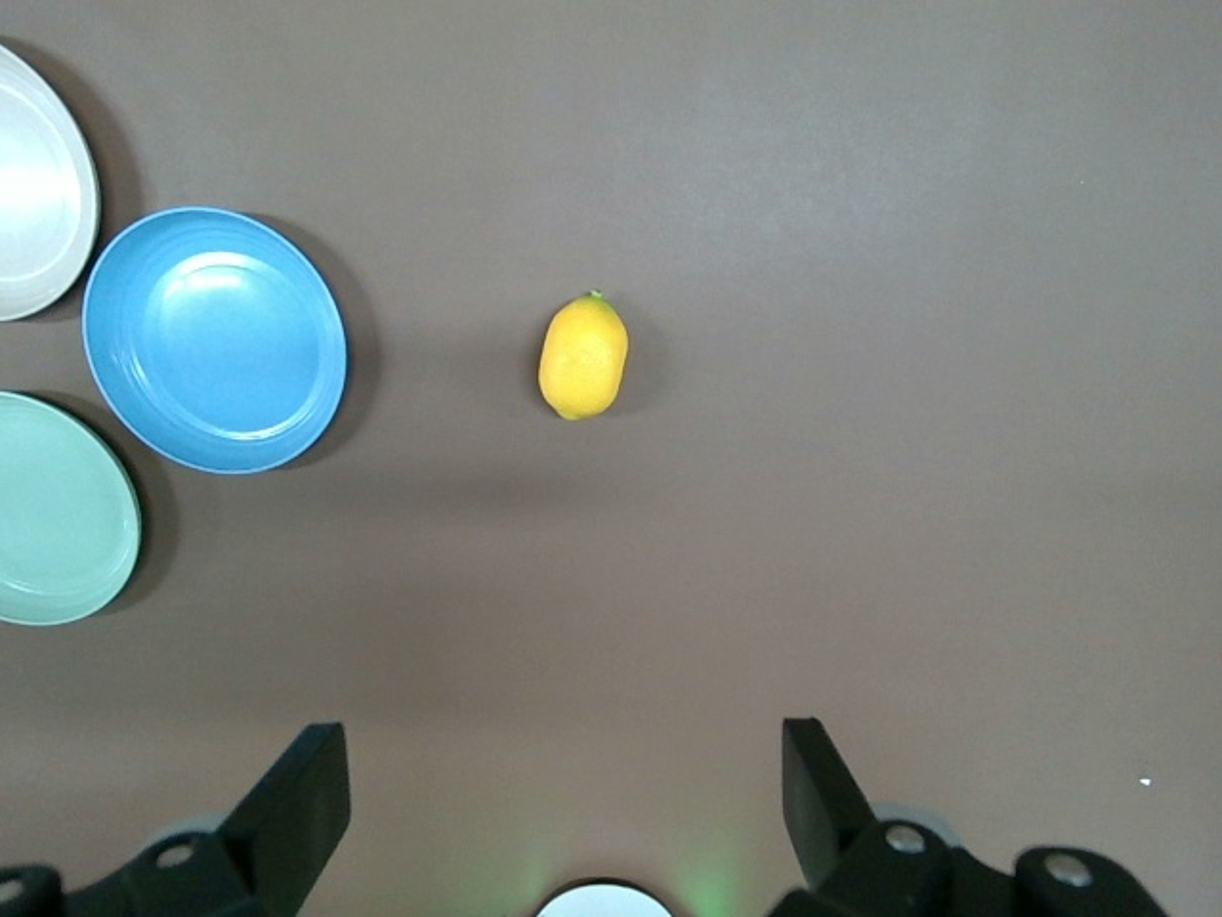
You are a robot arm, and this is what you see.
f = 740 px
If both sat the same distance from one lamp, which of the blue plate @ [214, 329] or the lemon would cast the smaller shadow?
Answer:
The lemon
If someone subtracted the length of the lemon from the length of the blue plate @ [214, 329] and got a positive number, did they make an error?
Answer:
No
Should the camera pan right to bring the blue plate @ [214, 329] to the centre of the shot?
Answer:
No
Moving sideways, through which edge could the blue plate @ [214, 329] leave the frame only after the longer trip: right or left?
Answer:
Right
